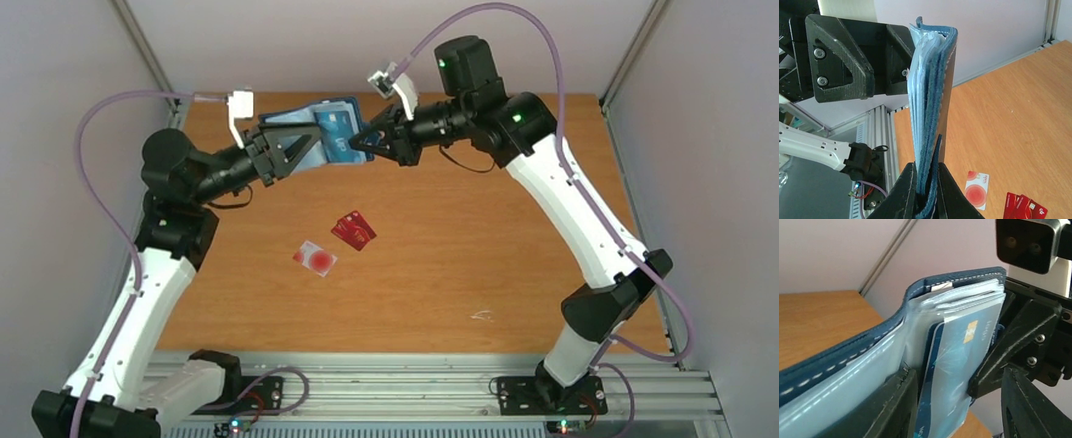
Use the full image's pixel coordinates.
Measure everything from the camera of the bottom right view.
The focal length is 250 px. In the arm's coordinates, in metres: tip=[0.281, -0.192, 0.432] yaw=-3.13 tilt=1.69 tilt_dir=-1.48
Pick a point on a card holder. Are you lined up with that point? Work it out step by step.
Card holder: at (852, 352)
Where the gripper would land, going straight down: (918, 427)
Gap right in the image ≈ -0.038 m
Gap up in the image ≈ -0.023 m (measured in the arm's xy plane; from this camera angle, the point appears above the landing spot)
Image right, in the arm's axes = (cos(yaw), sin(yaw)) = (cos(-3.13), sin(-3.13)) = (-1.000, -0.012)
Image up, in the arm's axes = (-sin(yaw), cos(yaw)) = (0.012, -1.000)
Move = gap right · image right + gap up · image up = -0.038 · (-1.000, -0.012) + (-0.023) · (0.012, -1.000) = (0.038, 0.023) m
Goal = tip + move = (0.281, -0.192) + (0.038, 0.023) = (0.319, -0.169) m
Distance to move = √(0.038² + 0.023²) = 0.044 m
Lined up (within 0.02 m)? 0.044 ≥ 0.02, so no
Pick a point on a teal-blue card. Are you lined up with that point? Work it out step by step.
Teal-blue card: at (952, 365)
Where the gripper would land, going straight down: (918, 427)
Gap right in the image ≈ 0.000 m
Gap up in the image ≈ 0.019 m
Image right, in the arm's axes = (cos(yaw), sin(yaw)) = (cos(-3.13), sin(-3.13)) = (-1.000, -0.012)
Image up, in the arm's axes = (-sin(yaw), cos(yaw)) = (0.012, -1.000)
Move = gap right · image right + gap up · image up = 0.000 · (-1.000, -0.012) + 0.019 · (0.012, -1.000) = (0.000, -0.019) m
Goal = tip + move = (0.281, -0.192) + (0.000, -0.019) = (0.281, -0.211) m
Distance to move = √(0.000² + (-0.019)²) = 0.019 m
Lined up (within 0.02 m)? 0.019 < 0.02, so yes
